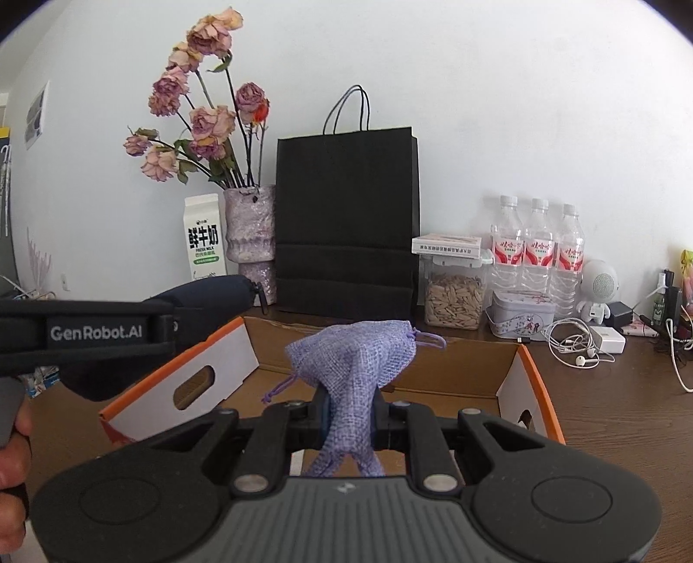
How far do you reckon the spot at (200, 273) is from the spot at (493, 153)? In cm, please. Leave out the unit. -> 60.2
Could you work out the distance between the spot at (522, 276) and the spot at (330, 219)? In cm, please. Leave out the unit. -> 35.6
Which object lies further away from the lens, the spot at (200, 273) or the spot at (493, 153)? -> spot at (200, 273)
